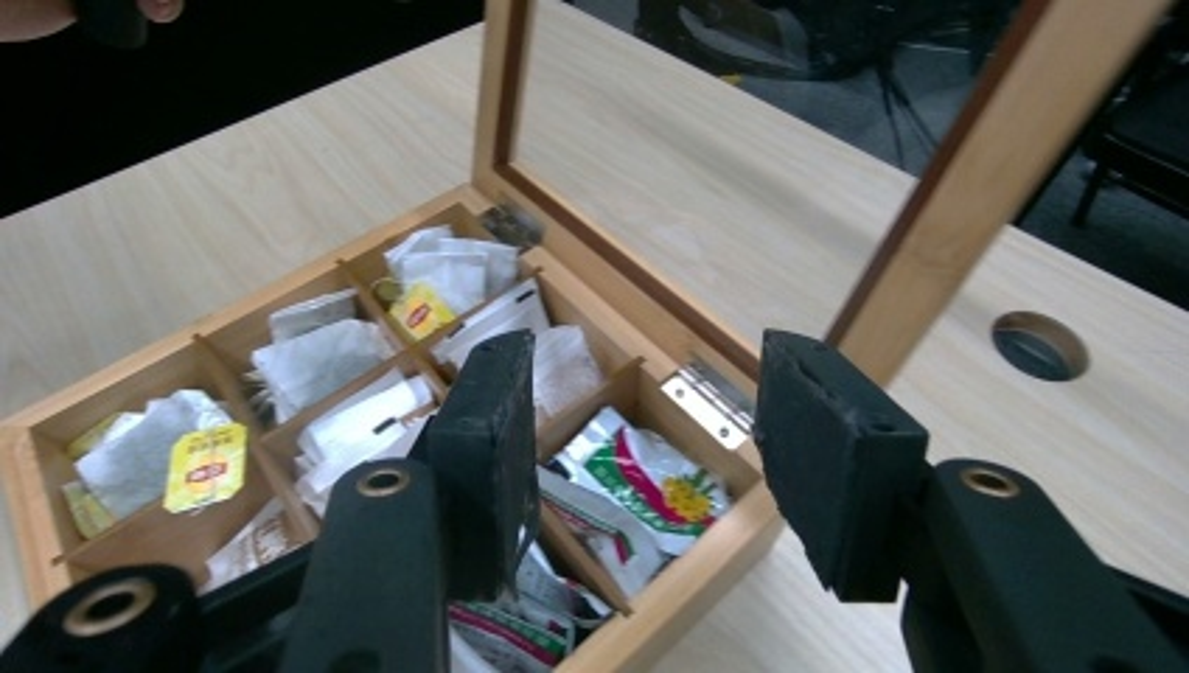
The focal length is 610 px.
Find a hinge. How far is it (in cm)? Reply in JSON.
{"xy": [705, 393], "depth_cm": 24.1}
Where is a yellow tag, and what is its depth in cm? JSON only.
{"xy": [208, 452], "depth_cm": 23.1}
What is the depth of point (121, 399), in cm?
26.1
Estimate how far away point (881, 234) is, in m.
0.185
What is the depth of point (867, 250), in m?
0.190
